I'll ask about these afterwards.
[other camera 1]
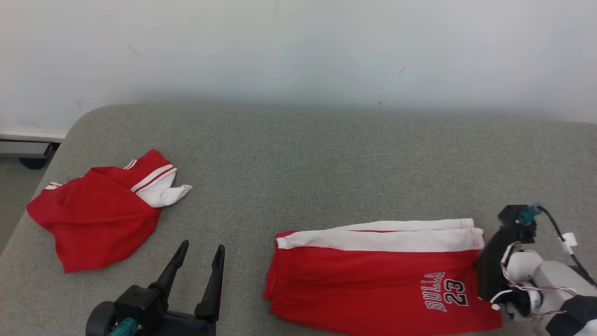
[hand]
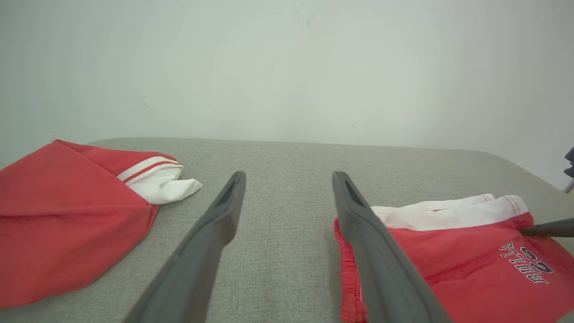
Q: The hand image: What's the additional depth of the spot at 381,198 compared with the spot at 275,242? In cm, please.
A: 8.1 cm
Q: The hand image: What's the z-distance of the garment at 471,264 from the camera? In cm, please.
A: 22.4 cm
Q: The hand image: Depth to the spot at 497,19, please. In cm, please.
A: 56.1 cm
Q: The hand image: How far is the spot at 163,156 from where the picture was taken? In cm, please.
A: 26.7 cm
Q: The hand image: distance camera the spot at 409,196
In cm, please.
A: 32.1 cm
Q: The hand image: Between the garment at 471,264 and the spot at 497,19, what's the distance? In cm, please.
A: 70.9 cm
